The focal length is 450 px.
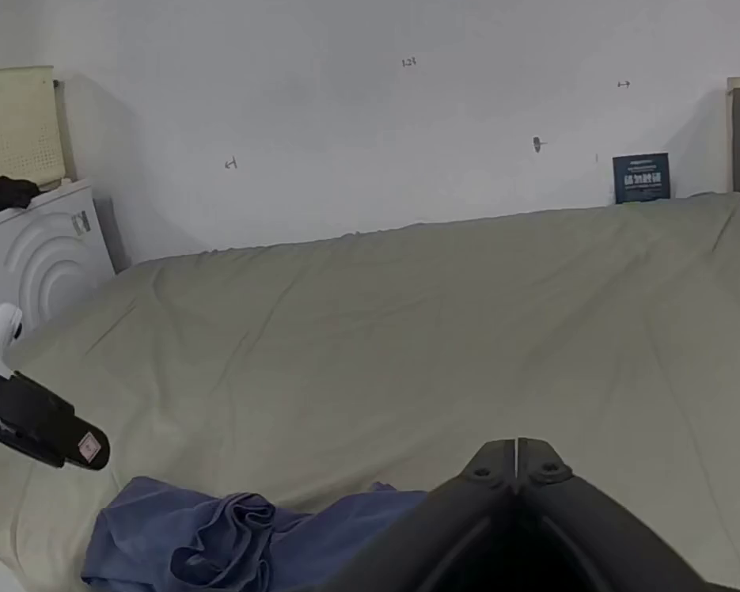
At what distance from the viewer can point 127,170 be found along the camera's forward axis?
157.2 cm

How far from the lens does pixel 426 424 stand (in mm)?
470

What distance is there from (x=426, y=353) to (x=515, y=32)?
3.160ft

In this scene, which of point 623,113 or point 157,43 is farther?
point 157,43

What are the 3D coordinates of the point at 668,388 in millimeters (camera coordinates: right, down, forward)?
(311, 108, 400)

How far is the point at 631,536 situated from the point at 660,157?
4.409 ft

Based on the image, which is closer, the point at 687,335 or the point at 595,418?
the point at 595,418

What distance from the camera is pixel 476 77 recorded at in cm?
112.7

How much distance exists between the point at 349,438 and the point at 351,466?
0.148 feet

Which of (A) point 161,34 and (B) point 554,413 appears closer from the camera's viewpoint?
(B) point 554,413

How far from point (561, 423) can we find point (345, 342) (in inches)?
13.96

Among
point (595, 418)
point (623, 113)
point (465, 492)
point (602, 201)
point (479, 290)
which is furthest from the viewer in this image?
point (602, 201)

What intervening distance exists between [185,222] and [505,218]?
113.0 cm

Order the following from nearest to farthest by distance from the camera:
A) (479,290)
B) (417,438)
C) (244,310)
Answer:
(417,438), (479,290), (244,310)

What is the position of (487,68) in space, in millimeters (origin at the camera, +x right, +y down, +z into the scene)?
(297, -632, 1109)

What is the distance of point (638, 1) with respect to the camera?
90.0 cm

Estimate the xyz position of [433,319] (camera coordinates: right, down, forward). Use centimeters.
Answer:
(9.6, 3.6, 68.8)

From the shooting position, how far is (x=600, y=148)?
1.106 metres

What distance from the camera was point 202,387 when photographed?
25.62 inches

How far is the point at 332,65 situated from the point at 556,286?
3.131ft

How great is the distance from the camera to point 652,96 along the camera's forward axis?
0.997 m

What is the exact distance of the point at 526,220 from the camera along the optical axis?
42.41 inches

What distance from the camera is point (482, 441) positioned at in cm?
42.5
